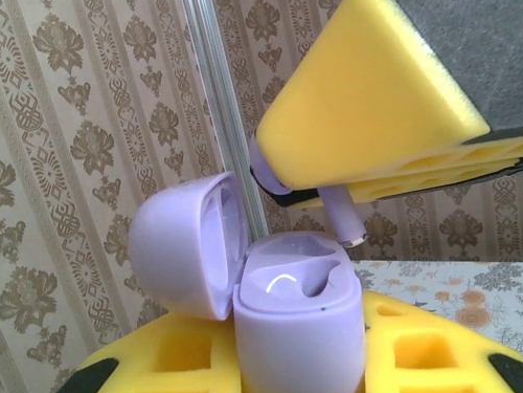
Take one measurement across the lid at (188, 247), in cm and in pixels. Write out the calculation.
Physical span ≈ 2.1 cm
Endpoints: (182, 183), (196, 317)
Span in the image = √((196 - 182)² + (317 - 183)²) = 135 px
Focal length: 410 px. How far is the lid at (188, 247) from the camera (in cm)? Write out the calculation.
Depth = focal length · physical span / span in the image = 410 · 2.1 / 135 = 6.4 cm
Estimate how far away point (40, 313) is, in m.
0.46
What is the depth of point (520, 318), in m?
0.48
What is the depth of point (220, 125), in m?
0.78
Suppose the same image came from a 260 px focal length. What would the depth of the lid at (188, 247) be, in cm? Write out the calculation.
Depth = focal length · physical span / span in the image = 260 · 2.1 / 135 = 4.0 cm
